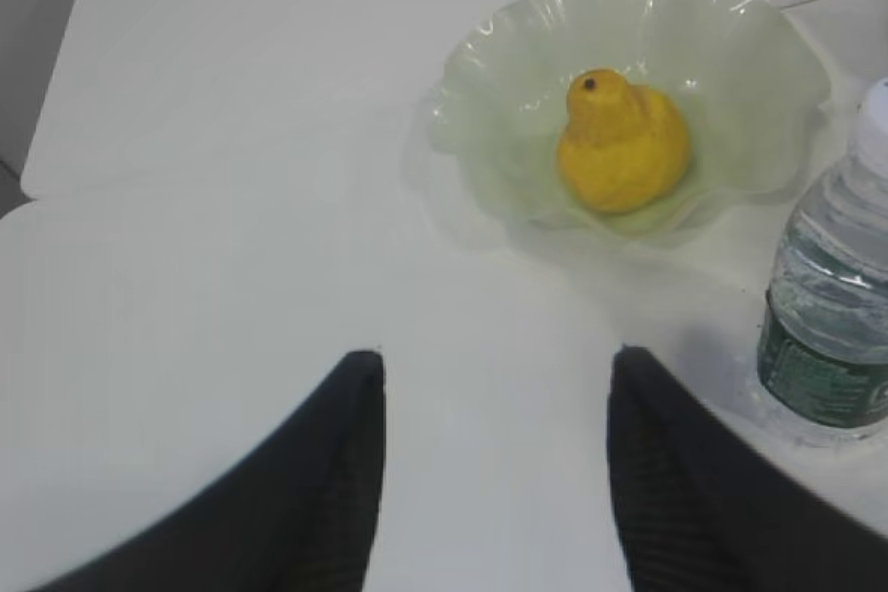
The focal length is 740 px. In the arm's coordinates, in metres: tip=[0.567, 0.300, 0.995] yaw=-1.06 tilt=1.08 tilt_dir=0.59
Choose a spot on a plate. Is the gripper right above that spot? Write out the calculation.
Plate: pixel (496, 68)
Where the gripper would land: below the image
Gap right in the image: about -0.023 m
Gap up in the image: about 0.326 m
Image right, in the arm's axes = (cos(yaw), sin(yaw)) = (cos(-1.06), sin(-1.06)) = (0.489, -0.872)
Image up, in the arm's axes = (-sin(yaw), cos(yaw)) = (0.872, 0.489)
Move = gap right * image right + gap up * image up = -0.023 * (0.489, -0.872) + 0.326 * (0.872, 0.489) = (0.273, 0.179) m
Target = tip + move = (0.567, 0.300) + (0.273, 0.179) = (0.840, 0.479) m
Distance to move = sqrt(0.273^2 + 0.179^2) = 0.326 m
Lined up (within 0.02 m)? 0.326 >= 0.02, so no
